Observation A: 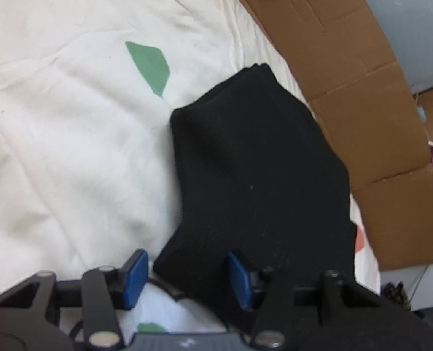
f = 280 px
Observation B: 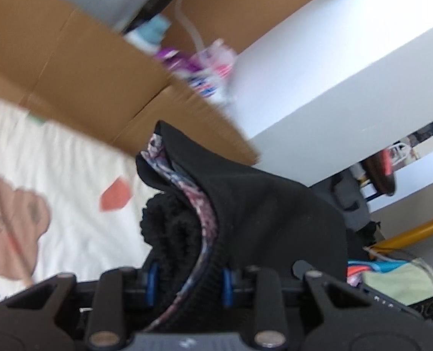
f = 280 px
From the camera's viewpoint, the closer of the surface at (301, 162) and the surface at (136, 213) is the surface at (136, 213).
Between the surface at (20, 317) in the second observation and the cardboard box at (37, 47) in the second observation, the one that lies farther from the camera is the cardboard box at (37, 47) in the second observation.
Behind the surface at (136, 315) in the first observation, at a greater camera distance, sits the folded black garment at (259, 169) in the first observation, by ten centimetres.
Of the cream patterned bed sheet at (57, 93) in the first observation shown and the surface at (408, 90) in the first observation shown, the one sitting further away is the surface at (408, 90) in the first observation shown.
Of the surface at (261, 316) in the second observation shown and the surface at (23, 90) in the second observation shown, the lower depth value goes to the surface at (261, 316) in the second observation shown.
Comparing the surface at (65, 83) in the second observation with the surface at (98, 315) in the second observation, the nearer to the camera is the surface at (98, 315) in the second observation.
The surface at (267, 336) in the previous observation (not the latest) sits six centimetres from the camera.
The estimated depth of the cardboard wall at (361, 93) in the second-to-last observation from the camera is forty-nine centimetres.
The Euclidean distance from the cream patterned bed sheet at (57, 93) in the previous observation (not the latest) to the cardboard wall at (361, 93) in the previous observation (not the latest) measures fifty-three centimetres.
